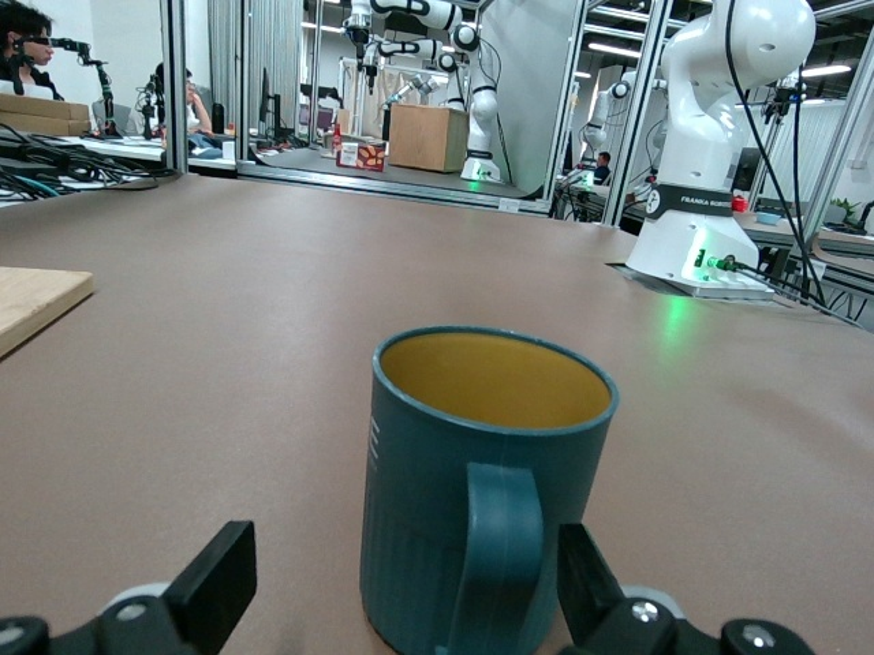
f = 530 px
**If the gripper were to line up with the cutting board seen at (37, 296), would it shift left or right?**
left

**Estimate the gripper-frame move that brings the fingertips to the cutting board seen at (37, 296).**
left by 11.4 inches, up by 2.7 inches and forward by 9.1 inches

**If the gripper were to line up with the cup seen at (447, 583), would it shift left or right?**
right

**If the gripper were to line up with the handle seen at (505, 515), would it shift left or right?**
right

